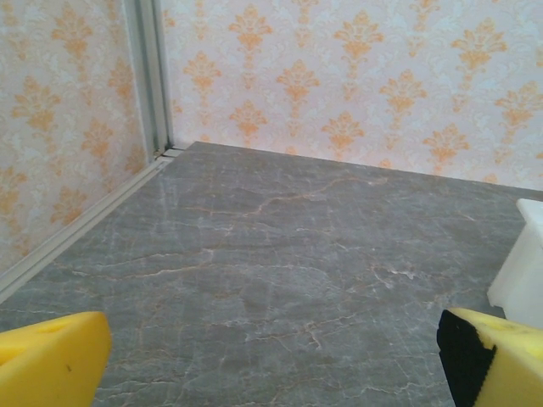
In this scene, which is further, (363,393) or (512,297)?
(512,297)

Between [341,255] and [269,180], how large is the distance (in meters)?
0.156

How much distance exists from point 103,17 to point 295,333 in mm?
416

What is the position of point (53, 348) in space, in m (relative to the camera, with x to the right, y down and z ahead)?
(-0.047, 0.032, 0.073)

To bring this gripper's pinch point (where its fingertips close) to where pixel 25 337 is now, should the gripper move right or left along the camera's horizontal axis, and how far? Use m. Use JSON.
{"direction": "left", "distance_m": 0.057}

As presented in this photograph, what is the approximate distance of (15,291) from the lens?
0.825ft

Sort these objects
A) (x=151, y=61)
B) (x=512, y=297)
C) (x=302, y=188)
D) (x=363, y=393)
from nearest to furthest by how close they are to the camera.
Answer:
(x=363, y=393), (x=512, y=297), (x=302, y=188), (x=151, y=61)

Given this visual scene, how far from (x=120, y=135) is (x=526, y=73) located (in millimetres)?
522

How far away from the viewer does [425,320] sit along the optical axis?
0.802 ft

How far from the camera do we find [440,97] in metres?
0.430

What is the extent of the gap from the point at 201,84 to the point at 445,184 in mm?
373

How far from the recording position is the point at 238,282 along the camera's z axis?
27.0 cm

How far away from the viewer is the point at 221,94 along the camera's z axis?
501 mm

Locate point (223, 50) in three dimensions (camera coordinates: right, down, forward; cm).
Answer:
(-6.2, -21.8, 47.0)

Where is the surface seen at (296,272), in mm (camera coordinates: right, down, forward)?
(25, 58, 282)

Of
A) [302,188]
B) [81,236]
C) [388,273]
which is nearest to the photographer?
[388,273]

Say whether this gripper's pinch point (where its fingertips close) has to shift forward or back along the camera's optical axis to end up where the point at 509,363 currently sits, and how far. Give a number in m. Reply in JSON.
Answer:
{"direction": "back", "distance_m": 0.027}

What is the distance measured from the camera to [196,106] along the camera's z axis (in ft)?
1.705

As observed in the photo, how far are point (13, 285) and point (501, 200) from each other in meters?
0.508

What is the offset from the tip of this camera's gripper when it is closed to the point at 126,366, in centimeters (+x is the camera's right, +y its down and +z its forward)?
(-8.8, 6.6, 11.1)

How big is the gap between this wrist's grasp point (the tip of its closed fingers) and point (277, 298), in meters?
0.168

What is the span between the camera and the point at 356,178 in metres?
0.437

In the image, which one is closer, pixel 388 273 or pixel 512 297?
pixel 512 297

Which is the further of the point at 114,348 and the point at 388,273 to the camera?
the point at 388,273

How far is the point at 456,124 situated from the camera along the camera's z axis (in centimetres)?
44.1

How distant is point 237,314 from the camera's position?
0.797ft

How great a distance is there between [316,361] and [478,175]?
38.5 centimetres
